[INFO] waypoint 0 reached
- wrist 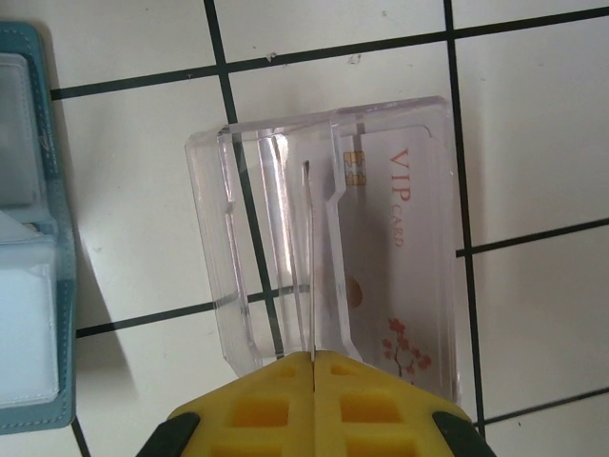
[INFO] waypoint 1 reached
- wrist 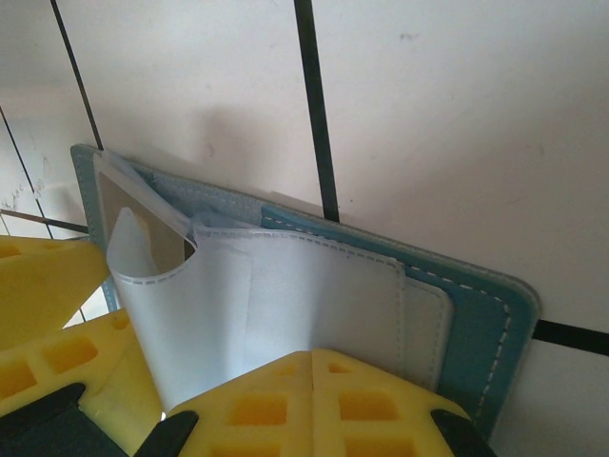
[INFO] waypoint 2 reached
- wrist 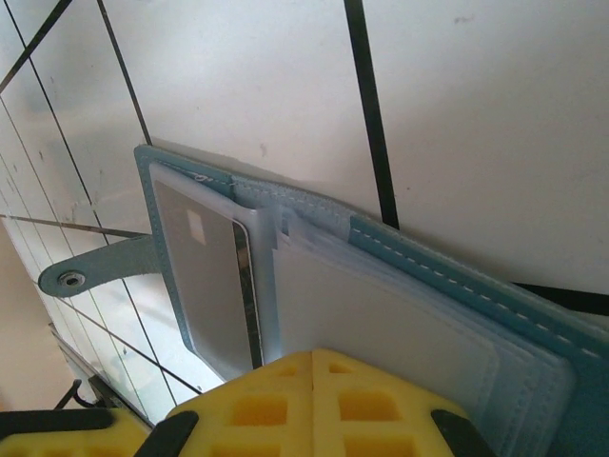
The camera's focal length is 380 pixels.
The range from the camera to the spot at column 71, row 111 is 0.184 meters.
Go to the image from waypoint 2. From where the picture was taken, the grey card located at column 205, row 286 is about 0.137 meters away.
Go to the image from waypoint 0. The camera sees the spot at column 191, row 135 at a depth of 0.157 meters.
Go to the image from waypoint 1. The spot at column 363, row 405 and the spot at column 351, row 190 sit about 0.041 meters from each other.
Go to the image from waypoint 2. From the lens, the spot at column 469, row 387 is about 0.069 meters away.
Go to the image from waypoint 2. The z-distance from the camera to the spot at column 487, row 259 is 0.071 meters.
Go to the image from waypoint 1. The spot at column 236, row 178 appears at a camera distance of 0.094 meters.
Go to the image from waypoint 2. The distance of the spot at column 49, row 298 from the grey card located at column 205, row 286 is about 0.478 meters.
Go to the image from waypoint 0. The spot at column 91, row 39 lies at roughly 0.146 meters from the camera.
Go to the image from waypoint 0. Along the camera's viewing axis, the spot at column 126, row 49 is 0.148 meters out.
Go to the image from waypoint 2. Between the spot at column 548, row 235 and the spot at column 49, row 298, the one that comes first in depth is the spot at column 548, row 235.
